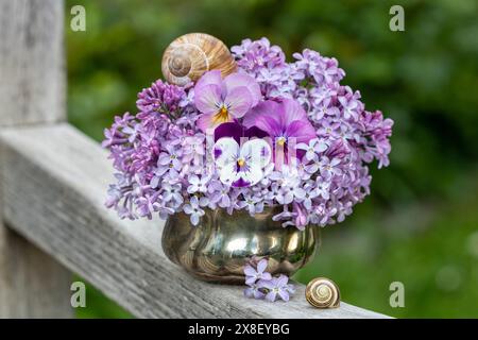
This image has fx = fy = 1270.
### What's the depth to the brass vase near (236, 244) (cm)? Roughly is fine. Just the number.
74

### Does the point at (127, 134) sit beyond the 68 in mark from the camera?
no

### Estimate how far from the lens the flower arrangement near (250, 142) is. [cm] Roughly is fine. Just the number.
72

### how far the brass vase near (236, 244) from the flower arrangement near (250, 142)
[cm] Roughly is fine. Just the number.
6

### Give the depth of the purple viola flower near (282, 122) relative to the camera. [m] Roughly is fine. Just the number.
0.72

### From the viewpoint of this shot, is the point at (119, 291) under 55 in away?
yes

